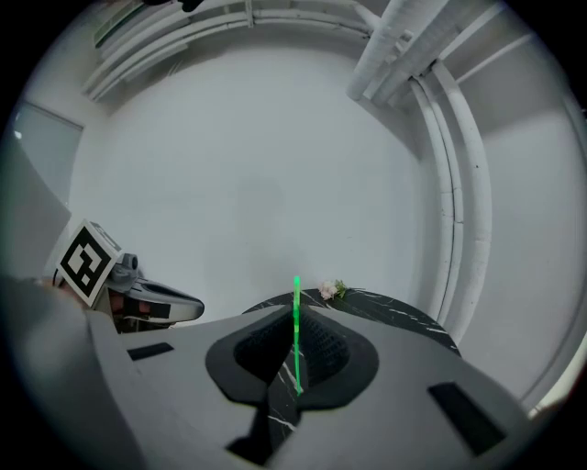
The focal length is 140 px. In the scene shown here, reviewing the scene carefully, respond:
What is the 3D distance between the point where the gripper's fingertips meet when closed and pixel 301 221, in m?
0.68

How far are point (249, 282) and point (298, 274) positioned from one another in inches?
11.66

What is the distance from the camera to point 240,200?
0.74m

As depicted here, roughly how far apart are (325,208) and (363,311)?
56.3 centimetres

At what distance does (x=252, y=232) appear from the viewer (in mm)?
756

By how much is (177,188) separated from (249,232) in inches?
21.81

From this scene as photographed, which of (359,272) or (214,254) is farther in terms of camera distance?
(359,272)

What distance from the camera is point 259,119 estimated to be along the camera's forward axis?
0.70 m

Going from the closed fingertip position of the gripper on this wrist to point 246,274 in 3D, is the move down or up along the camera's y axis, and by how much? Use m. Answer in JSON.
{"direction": "down", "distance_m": 0.176}

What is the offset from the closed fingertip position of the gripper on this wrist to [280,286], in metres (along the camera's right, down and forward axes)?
(-0.082, 0.256, 0.683)

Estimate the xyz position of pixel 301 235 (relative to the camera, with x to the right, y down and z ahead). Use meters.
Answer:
(0.035, 0.004, 0.779)

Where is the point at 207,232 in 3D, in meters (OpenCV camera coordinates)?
(-0.510, -0.012, 0.732)

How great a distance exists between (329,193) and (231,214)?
22.58 inches

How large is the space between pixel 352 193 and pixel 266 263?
65.9 centimetres

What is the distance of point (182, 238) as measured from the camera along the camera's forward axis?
0.72 metres

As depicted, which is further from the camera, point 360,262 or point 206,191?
point 360,262

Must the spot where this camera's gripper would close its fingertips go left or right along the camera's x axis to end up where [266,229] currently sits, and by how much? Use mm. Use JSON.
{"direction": "left", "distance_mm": 153}

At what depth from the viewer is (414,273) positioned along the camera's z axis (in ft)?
2.79

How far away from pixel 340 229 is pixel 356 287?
0.40 meters

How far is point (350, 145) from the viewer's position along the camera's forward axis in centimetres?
76.0

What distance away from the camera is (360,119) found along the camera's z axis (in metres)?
0.75

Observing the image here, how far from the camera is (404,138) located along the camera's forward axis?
2.555ft

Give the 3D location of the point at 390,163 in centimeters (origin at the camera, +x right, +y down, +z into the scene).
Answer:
(65.4, -48.8, 78.4)

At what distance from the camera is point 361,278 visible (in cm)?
82.2
